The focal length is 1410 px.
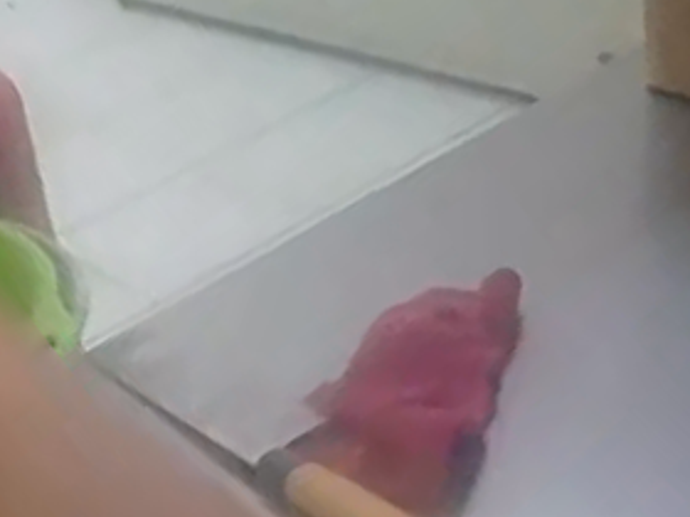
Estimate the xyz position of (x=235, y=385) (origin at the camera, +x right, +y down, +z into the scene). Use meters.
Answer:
(-0.061, 0.072, 0.785)

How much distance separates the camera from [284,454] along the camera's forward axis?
0.721 metres

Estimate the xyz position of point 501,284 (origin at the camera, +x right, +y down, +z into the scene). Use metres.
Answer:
(0.092, 0.016, 0.820)

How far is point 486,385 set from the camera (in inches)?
28.69

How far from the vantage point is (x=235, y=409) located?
76.5cm

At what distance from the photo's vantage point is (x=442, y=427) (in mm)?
699

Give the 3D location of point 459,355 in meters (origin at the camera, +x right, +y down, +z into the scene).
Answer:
(0.060, 0.051, 0.723)

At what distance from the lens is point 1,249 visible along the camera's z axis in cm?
65.6

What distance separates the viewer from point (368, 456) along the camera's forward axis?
71.5 cm

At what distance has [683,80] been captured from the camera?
3.689ft

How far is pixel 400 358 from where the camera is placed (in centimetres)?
73.4

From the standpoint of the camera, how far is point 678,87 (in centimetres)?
113.2
